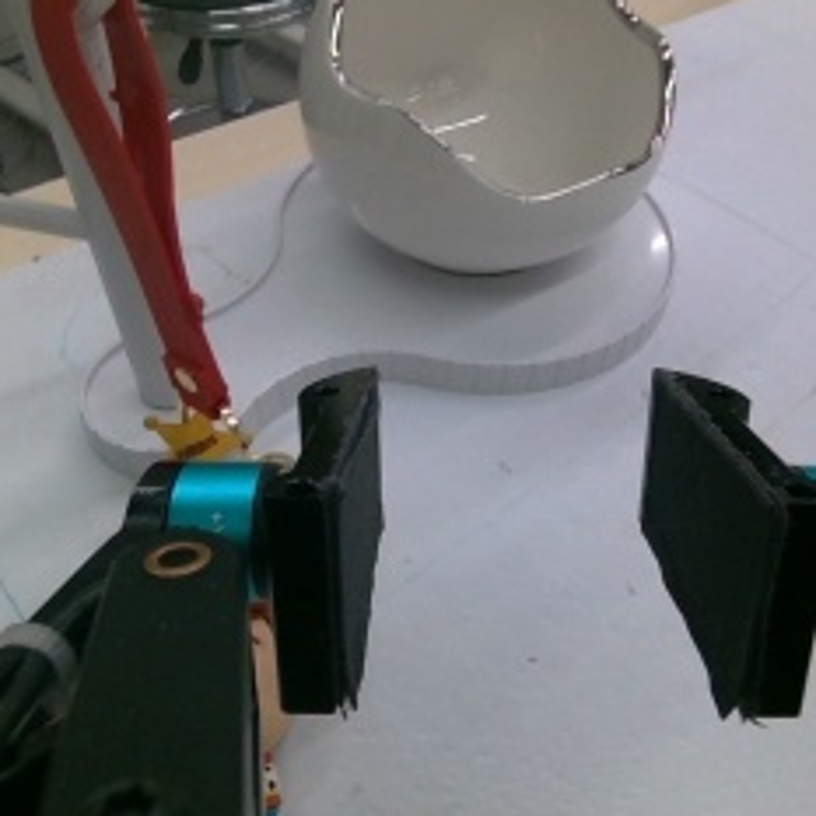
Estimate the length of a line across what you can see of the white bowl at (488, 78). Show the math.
Physical span ~ 12.7 cm
Opposite edges: (306, 124), (667, 124)
Span in the image = 667 - 306 = 361 px
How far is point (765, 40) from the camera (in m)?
0.501
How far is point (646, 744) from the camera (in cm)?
20.0
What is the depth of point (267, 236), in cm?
31.2
